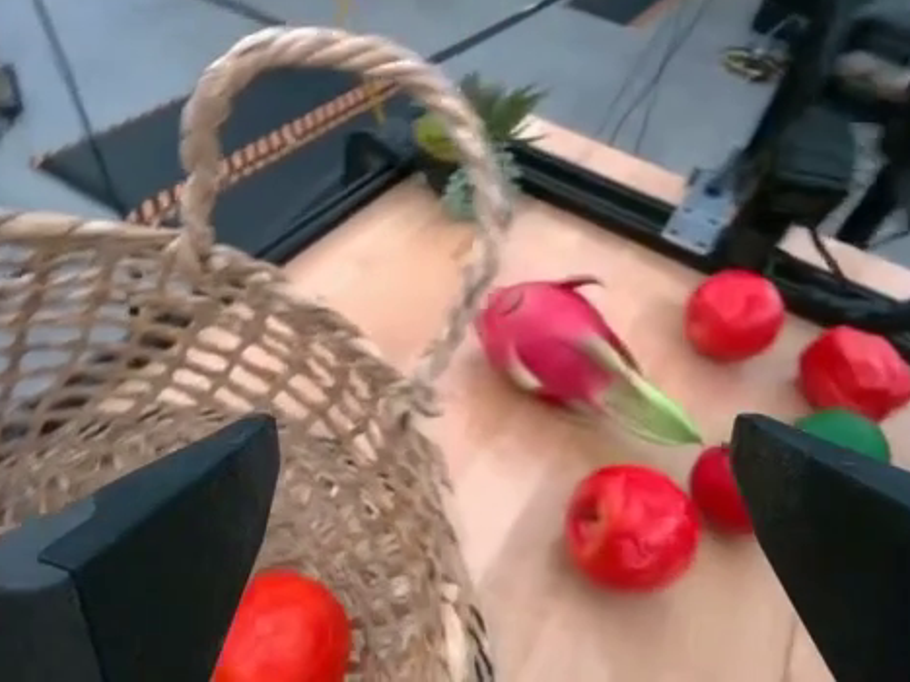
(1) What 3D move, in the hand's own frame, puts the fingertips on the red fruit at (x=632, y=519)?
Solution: Looks like 10.0 centimetres to the right, 17.4 centimetres down and 21.8 centimetres forward.
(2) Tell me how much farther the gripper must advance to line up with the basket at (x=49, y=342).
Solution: 22.6 centimetres from the fingertips.
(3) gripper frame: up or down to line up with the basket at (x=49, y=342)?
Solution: In the end effector's frame, the vertical direction toward the basket at (x=49, y=342) is down.
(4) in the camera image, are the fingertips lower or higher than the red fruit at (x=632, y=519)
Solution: In the camera image, the fingertips appear higher than the red fruit at (x=632, y=519).
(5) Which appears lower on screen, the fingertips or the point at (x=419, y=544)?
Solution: In the image, the point at (x=419, y=544) appears lower than the fingertips.
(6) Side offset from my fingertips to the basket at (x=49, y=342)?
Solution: For the basket at (x=49, y=342): 23.0 centimetres to the left.
